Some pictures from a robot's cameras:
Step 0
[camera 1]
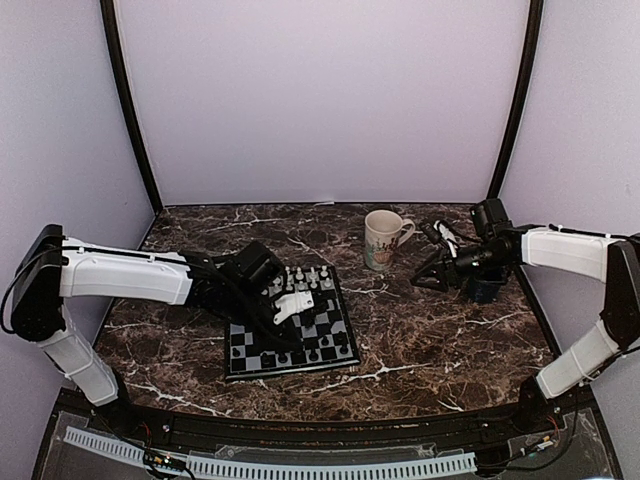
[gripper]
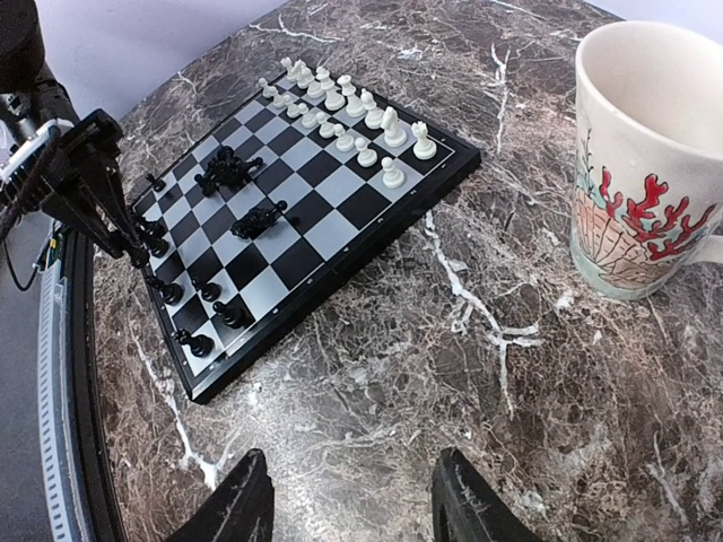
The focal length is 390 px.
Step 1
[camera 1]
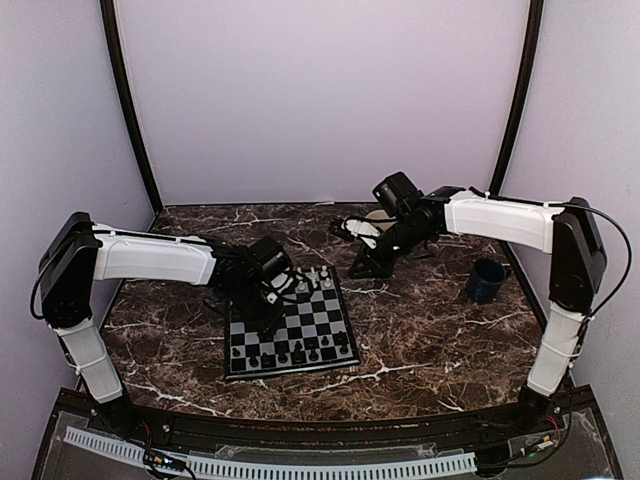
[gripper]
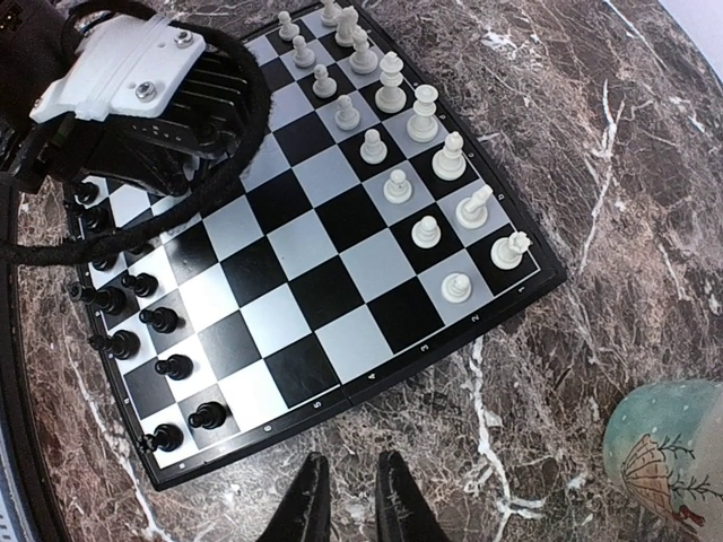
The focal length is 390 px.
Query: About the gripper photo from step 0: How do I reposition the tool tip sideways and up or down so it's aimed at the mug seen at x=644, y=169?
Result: Right: 10.5 cm, then up: 7.3 cm.
